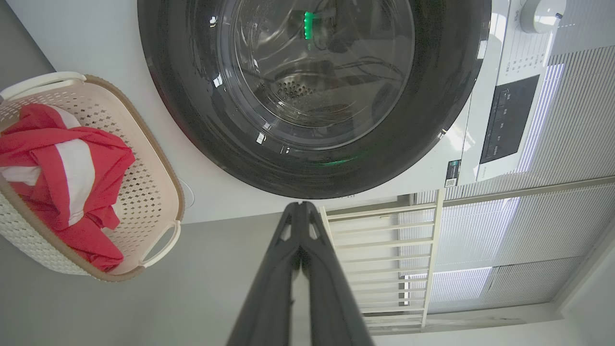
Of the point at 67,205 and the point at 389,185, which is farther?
the point at 389,185

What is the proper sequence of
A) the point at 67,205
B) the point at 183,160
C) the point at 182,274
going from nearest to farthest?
the point at 67,205 → the point at 183,160 → the point at 182,274

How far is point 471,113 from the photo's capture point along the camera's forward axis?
399 millimetres

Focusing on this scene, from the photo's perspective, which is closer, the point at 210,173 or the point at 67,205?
the point at 67,205

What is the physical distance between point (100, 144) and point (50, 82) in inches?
4.18

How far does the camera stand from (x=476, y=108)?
0.395 meters

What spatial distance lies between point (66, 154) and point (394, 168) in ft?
1.639

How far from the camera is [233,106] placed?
0.438m

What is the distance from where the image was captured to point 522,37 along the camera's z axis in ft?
1.095

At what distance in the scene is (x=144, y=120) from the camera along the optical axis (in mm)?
434

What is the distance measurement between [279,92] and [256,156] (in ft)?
0.426

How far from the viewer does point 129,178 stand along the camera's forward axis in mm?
465

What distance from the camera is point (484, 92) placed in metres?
0.380

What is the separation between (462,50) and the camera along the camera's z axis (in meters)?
0.306

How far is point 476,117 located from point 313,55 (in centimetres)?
30.7

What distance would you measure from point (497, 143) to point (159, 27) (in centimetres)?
60.6

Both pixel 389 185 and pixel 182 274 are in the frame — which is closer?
pixel 389 185

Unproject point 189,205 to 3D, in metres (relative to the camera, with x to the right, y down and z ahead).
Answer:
(-0.279, 0.087, 0.551)

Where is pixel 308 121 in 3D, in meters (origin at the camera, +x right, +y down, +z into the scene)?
(0.001, -0.093, 0.459)

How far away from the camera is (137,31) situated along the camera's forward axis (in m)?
0.353

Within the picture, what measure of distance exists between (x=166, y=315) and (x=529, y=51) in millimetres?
945

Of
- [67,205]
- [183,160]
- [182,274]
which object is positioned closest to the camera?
[67,205]

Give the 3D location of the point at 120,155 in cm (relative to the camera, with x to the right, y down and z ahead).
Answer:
(-31.5, -2.3, 38.4)
